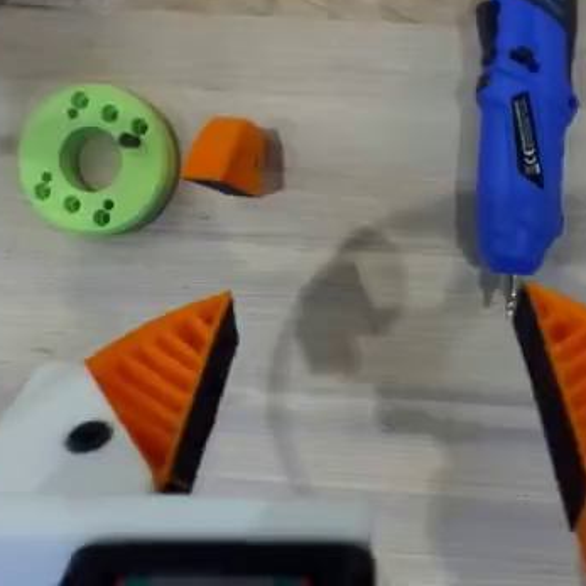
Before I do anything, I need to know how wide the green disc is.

Around 91 mm across.

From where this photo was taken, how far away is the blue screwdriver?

Its depth is about 325 mm.

